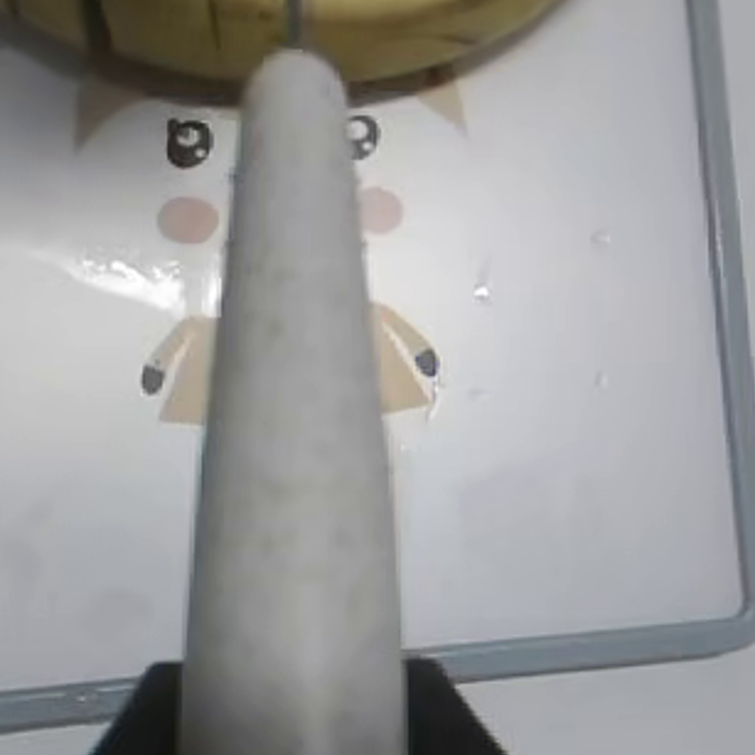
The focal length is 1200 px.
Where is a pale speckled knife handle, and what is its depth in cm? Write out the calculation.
Pixel: (293, 687)
Opposite edges: (193, 597), (397, 597)
Apparent size = 397 - 193 = 204 px
Actual size ≈ 1.6 cm
Distance = focal length · actual size / apparent size = 1200 · 1.6 / 204 = 9.4 cm
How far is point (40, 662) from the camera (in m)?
0.266
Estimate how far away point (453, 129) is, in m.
0.280
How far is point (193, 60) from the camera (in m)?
0.262
